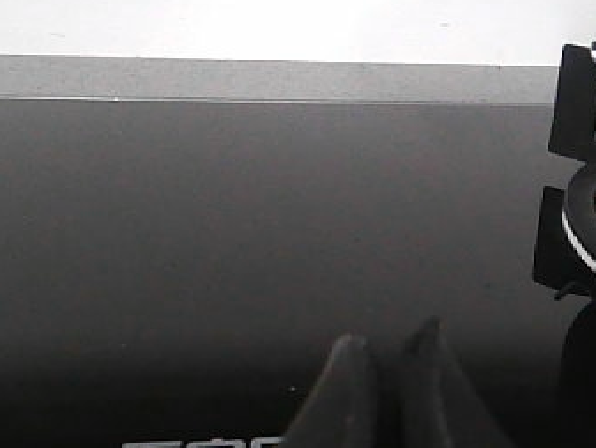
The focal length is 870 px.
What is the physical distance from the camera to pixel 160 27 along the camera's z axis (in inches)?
21.28

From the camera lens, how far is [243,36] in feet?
1.785

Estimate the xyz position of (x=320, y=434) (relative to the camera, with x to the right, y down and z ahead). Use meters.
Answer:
(0.002, 0.019, 0.082)

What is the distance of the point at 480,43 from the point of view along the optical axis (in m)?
0.551

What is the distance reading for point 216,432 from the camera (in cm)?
24.3

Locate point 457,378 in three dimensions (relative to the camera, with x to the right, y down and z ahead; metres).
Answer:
(0.018, 0.017, 0.096)

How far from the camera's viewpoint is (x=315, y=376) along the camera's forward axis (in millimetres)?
265

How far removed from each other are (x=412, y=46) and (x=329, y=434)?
1.614 ft

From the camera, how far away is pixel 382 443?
3.95 inches

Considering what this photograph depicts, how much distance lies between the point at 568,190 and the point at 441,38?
0.225m

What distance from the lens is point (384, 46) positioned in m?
0.550

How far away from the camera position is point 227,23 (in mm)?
540

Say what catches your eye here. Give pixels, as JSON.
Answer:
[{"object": "glossy black hob", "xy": [181, 277]}]
